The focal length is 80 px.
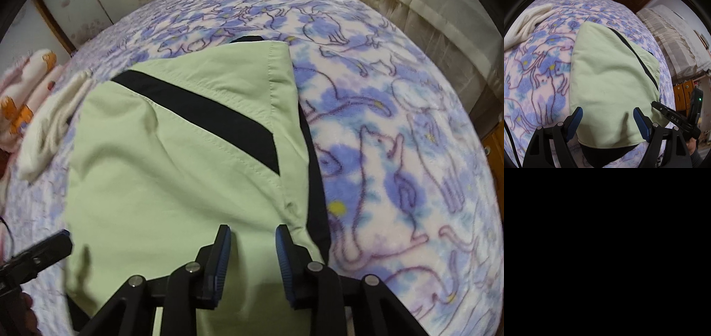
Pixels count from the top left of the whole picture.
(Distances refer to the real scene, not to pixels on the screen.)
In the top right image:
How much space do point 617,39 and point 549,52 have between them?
6.55 inches

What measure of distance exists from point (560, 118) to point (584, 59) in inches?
4.50

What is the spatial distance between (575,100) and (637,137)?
0.431 ft

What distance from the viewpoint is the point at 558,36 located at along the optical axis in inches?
6.10

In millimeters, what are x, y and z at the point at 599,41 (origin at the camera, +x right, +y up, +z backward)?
(-16, 96, -148)

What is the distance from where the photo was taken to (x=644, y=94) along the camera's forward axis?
18.6 cm

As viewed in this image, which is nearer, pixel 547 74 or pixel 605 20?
pixel 547 74

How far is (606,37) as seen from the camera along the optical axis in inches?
6.20

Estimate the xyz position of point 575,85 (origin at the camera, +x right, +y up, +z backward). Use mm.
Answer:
(-50, 3, -121)

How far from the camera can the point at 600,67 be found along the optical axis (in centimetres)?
14.2

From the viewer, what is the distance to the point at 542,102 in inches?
4.31

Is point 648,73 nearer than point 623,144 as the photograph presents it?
No

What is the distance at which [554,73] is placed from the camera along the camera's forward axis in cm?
13.6

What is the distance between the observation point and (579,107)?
0.333 feet

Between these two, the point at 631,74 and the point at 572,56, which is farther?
the point at 631,74

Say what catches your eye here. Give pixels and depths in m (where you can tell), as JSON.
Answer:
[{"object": "bed blanket", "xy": [536, 64]}, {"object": "light green garment", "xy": [607, 72], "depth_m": 0.147}, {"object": "wooden cabinet", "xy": [685, 93]}]

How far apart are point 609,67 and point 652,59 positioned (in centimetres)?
18.8

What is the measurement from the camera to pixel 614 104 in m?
0.13
